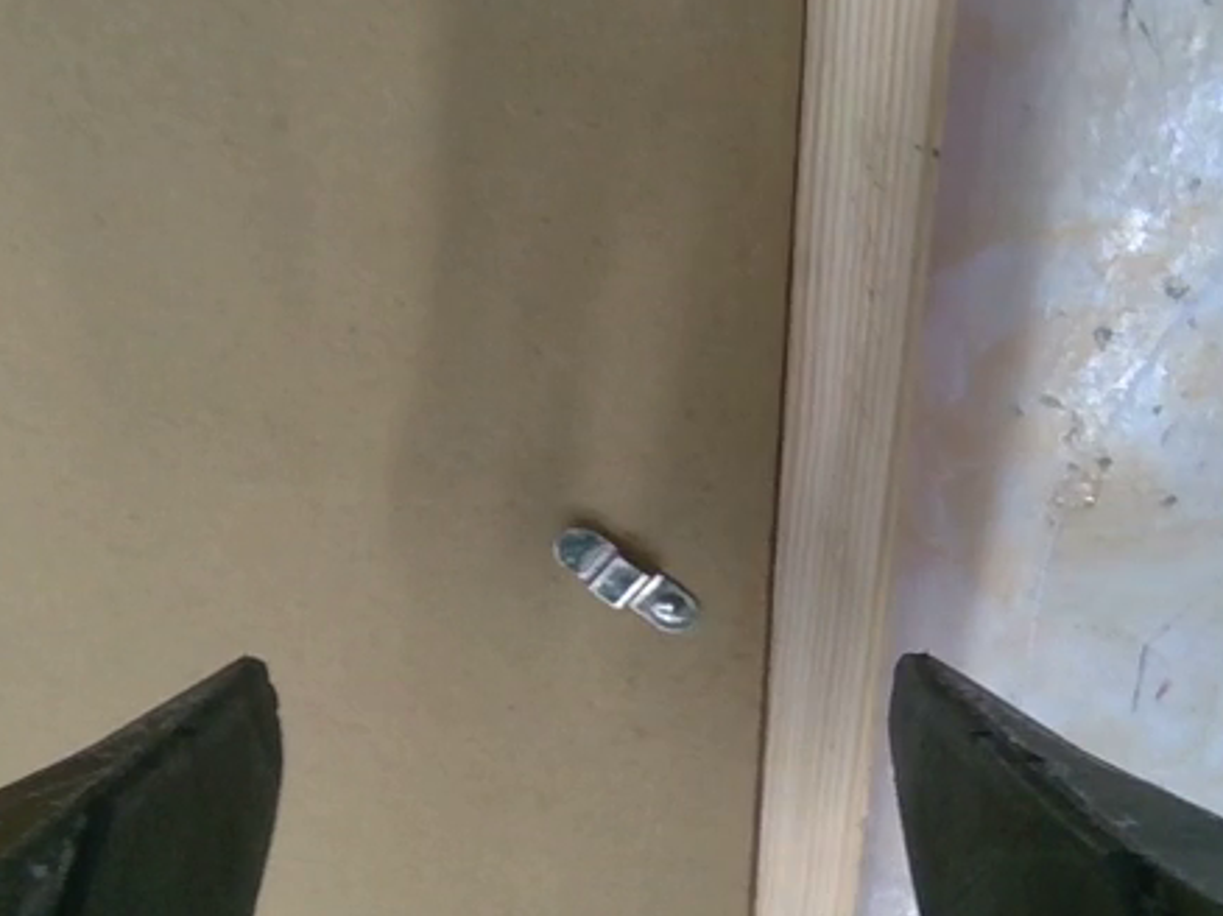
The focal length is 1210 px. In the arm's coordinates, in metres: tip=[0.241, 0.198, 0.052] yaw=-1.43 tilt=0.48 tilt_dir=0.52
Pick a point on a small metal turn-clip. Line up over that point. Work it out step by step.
Small metal turn-clip: pixel (626, 573)
Spot straight below the gripper: (638, 540)
Error right in the picture ~ -0.002 m
Error up in the picture ~ -0.006 m
Picture right, in the arm's axes = (cos(yaw), sin(yaw)) = (cos(-1.43), sin(-1.43)) = (0.140, -0.990)
Picture up, in the arm's axes = (-sin(yaw), cos(yaw)) = (0.990, 0.140)
Move = error right * picture right + error up * picture up = -0.002 * (0.140, -0.990) + (-0.006) * (0.990, 0.140) = (-0.006, 0.001) m
Target = tip + move = (0.241, 0.198) + (-0.006, 0.001) = (0.235, 0.199) m
Length of the move = sqrt((-0.006)**2 + 0.001**2) = 0.006 m
Lined up before moving (within 0.02 m)? 0.006 < 0.02, so yes
